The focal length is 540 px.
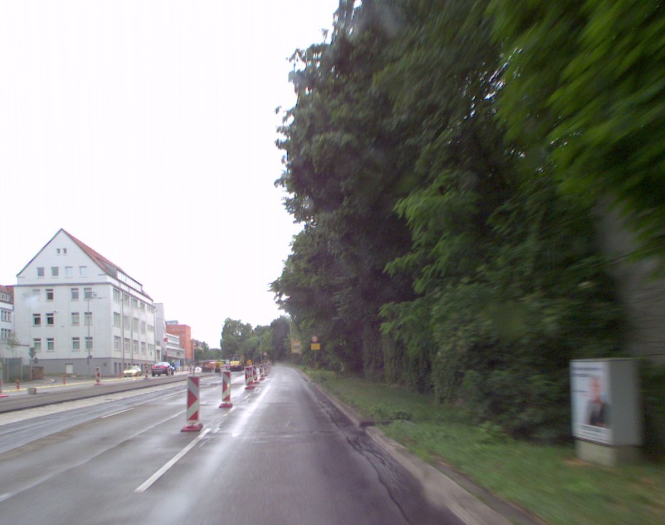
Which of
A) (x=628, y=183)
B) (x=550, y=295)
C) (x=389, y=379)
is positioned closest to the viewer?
(x=628, y=183)

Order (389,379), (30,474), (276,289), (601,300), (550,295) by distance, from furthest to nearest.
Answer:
(276,289)
(389,379)
(550,295)
(601,300)
(30,474)

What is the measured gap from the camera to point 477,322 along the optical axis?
976 centimetres

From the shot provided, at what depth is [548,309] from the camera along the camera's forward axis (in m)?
9.16

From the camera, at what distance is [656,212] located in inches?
221

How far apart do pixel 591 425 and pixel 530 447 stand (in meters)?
1.05

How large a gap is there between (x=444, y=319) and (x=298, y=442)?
3.63m

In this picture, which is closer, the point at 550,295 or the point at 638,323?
the point at 638,323

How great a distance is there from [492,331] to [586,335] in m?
1.42

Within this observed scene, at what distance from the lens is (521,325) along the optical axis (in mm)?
8577

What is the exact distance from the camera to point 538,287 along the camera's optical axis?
940 centimetres

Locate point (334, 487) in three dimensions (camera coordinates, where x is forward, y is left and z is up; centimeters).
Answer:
(624, -2, -269)

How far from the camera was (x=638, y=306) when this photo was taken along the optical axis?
27.8ft

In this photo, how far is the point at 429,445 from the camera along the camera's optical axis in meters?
7.98

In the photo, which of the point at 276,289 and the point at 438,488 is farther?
the point at 276,289

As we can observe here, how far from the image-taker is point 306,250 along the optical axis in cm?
2739

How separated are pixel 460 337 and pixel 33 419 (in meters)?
11.8

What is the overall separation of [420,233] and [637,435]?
6.99 metres

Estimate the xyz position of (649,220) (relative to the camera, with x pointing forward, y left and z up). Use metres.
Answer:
(5.46, -2.89, 0.33)

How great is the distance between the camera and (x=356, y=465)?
7628mm

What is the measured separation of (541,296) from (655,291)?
1744 mm

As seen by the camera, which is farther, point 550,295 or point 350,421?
point 350,421

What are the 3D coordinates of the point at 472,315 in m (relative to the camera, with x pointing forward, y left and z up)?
(9.87, -2.44, -0.98)
